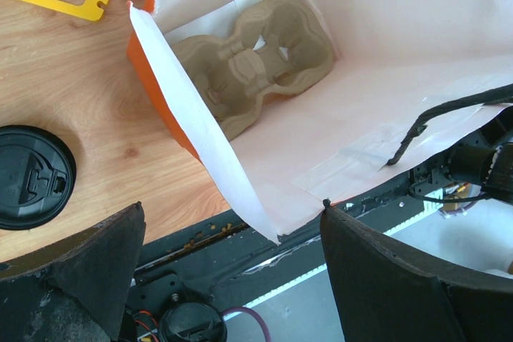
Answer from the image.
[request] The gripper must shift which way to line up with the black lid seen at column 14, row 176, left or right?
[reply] left
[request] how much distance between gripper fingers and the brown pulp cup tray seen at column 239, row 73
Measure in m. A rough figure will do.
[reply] approx. 0.20 m
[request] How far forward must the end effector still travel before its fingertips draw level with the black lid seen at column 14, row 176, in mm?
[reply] approx. 94 mm
